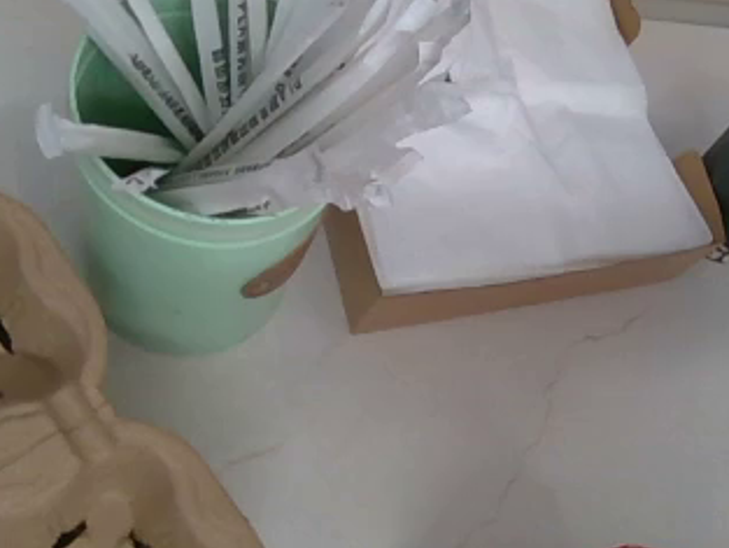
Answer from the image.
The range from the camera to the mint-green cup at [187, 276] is 35.6cm.
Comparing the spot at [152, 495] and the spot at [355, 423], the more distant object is the spot at [355, 423].
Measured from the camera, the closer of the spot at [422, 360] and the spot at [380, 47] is the spot at [380, 47].
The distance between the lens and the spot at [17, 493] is 32.7cm.
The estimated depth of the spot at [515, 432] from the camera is 48.5cm.
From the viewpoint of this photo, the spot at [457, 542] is 45.5cm away.
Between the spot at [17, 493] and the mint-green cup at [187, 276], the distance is 9.6cm.
